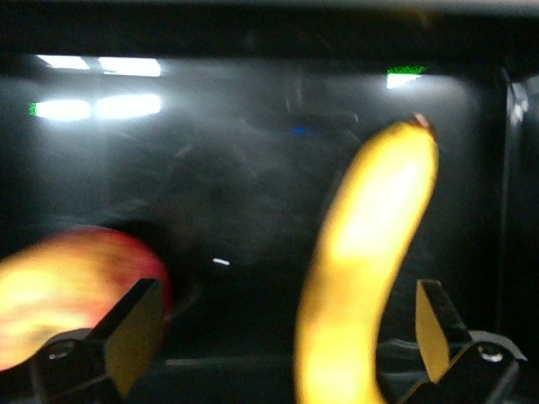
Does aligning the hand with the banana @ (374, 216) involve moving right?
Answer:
yes
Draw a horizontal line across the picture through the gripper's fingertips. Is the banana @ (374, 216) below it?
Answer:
no
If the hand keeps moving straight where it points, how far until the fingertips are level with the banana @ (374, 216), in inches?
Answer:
approx. 0.9 inches
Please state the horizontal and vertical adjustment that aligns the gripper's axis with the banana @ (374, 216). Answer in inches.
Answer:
right: 1.4 inches, up: 1.1 inches
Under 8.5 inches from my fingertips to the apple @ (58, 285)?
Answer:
yes
